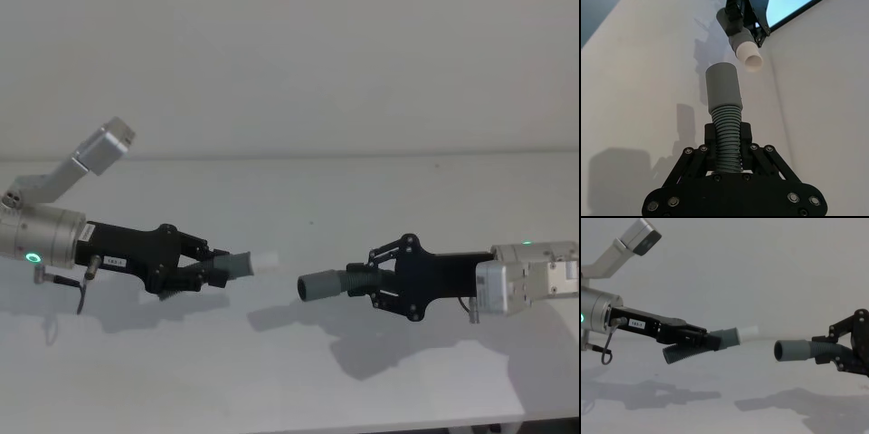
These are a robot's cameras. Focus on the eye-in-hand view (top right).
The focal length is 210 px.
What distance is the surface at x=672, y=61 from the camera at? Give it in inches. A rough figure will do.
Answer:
13 inches
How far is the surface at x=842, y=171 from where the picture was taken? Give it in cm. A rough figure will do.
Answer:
44 centimetres
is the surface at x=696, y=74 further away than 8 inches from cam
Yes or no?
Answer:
yes
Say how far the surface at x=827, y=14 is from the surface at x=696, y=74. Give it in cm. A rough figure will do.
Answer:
59 centimetres
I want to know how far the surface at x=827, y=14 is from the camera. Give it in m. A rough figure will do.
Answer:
0.71 metres
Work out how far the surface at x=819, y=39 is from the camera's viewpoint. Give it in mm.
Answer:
672 millimetres
